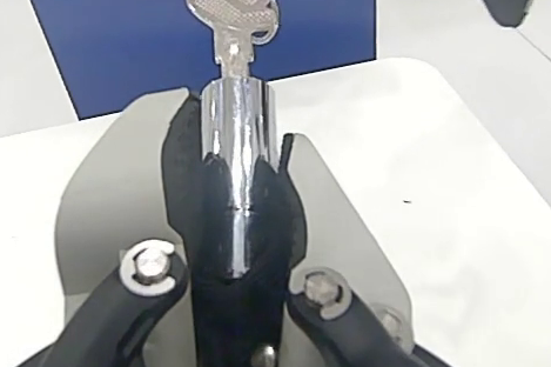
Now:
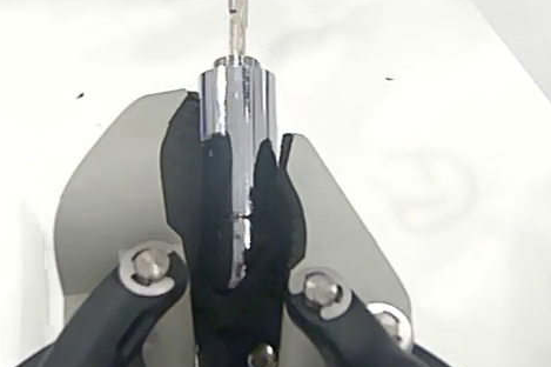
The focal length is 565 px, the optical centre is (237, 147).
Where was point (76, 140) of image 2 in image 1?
hidden
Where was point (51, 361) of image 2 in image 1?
on the gripper
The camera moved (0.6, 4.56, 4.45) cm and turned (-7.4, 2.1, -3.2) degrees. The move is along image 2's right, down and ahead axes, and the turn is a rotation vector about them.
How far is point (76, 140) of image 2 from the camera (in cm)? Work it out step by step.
Same point in image 1: hidden, so can't triangulate
Estimated depth ~ 43.1 cm
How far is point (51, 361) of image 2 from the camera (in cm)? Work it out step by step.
Same point in image 1: it moves with the camera, so can't triangulate
Estimated depth ~ 7.8 cm
